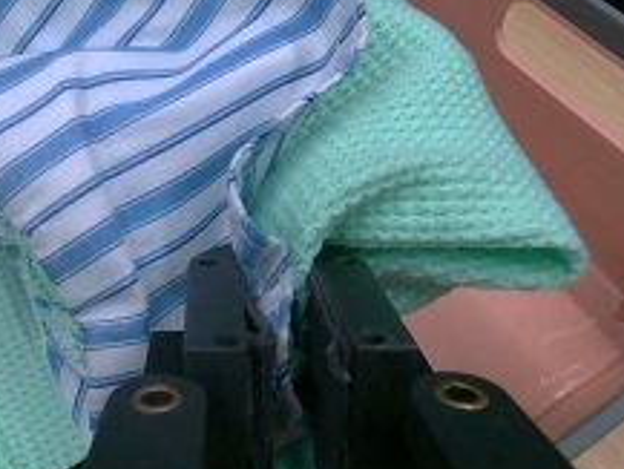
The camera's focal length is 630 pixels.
Looking at this photo, what's the depth of point (326,228) in cm? Return JSON.
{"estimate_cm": 9.4}
please estimate depth for point (283,453)
Measure in cm. Return JSON.
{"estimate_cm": 9.2}
What's the 3D distance the green cloth @ (415,168) to the striped cloth @ (116,93) in cm? Return JSON.
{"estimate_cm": 5.1}
How far from the camera would you say the striped cloth @ (116,93) is in cm? Return JSON.
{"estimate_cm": 10.4}
Would you say the green cloth @ (415,168) sits under 4.3 centimetres away from the camera? Return JSON.
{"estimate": false}
How much extra distance from the camera does point (519,18) have compared with point (332,447) in cm? Return JSON.
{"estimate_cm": 19.2}
Can you tell me whether point (153,297) or point (211,332) is closer to the camera? Return JSON.
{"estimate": "point (211,332)"}
